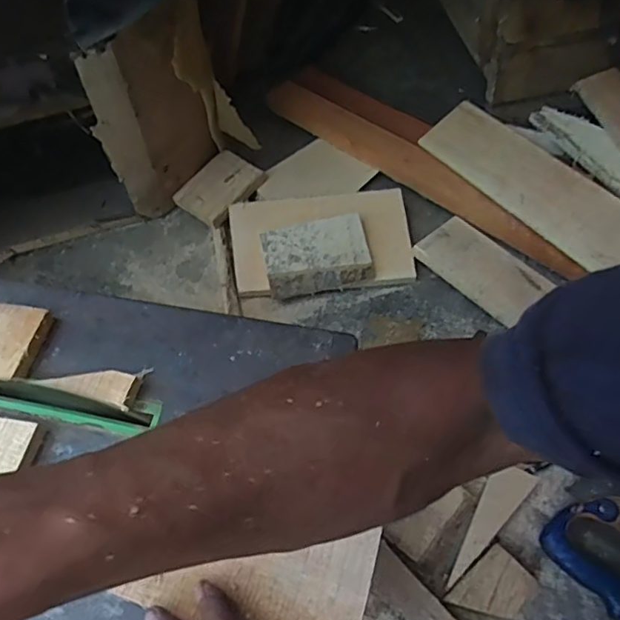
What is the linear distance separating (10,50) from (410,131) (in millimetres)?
559

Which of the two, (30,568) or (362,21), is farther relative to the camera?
(362,21)

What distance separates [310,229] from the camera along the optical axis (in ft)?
2.642

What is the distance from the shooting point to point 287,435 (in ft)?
0.744

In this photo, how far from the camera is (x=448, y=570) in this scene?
623 millimetres

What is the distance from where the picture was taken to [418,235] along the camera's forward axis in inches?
33.13

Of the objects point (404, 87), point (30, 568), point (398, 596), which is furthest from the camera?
point (404, 87)

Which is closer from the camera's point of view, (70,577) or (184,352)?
(70,577)

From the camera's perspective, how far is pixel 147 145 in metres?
0.781

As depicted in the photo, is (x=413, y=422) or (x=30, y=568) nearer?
(x=30, y=568)

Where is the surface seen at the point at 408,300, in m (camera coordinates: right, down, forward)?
(0.137, -0.014, 0.801)

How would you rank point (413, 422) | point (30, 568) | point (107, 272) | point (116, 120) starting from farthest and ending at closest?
1. point (107, 272)
2. point (116, 120)
3. point (413, 422)
4. point (30, 568)

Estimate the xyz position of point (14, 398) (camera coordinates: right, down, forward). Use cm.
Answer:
(-27.0, 8.0, 51.0)

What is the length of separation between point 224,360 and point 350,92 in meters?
0.640

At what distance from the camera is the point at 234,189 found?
0.879 metres

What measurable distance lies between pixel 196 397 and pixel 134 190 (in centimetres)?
44.4

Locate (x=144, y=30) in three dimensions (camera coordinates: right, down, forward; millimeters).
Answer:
(-191, -324, 651)

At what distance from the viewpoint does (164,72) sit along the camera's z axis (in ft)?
2.337

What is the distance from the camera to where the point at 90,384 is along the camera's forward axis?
48.2 centimetres

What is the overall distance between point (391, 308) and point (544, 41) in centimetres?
39.9

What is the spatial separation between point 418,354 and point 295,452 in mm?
86

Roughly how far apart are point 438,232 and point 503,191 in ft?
0.338

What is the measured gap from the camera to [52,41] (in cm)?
59.4
